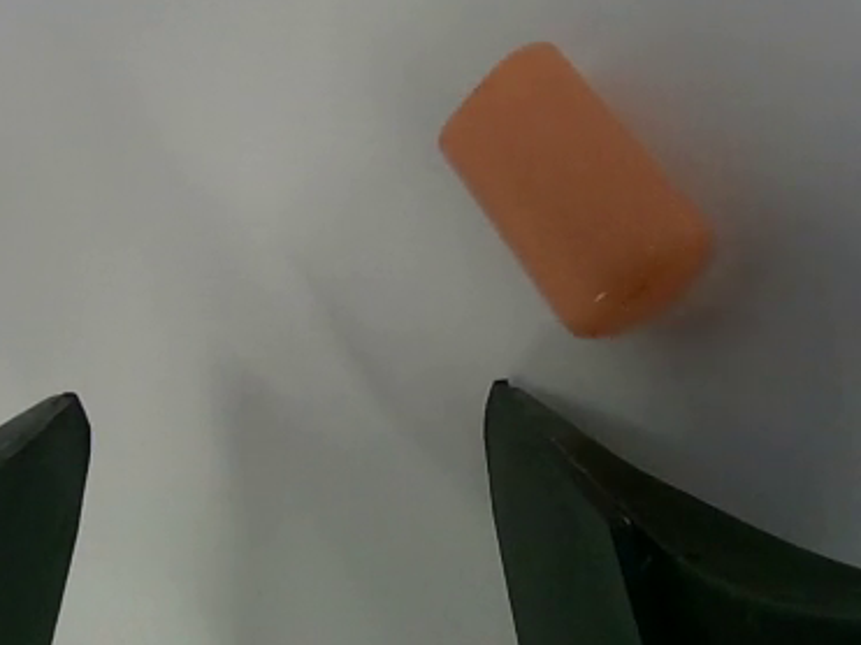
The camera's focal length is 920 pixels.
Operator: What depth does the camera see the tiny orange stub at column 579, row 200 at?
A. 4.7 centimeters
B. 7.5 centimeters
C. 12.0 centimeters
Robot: C
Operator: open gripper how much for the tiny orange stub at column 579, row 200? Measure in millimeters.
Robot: 22 millimeters.
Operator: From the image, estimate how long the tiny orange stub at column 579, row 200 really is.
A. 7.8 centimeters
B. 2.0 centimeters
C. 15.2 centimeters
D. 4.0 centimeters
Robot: D
